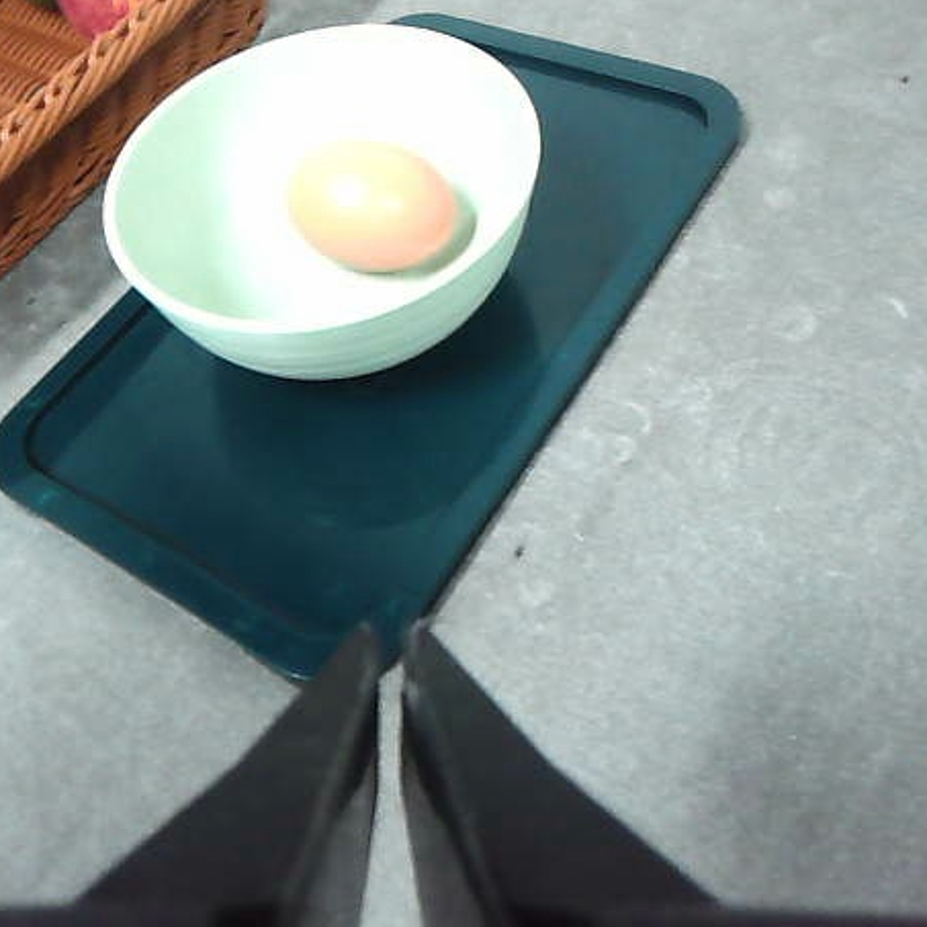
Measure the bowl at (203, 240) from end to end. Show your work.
Physical size ≈ 12.9 cm
Edge pixels: (105, 201), (528, 201)
Size in pixels = 528 - 105 = 423 px
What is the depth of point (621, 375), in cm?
29.8
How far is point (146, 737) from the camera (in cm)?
25.8
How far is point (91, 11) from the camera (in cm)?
37.8
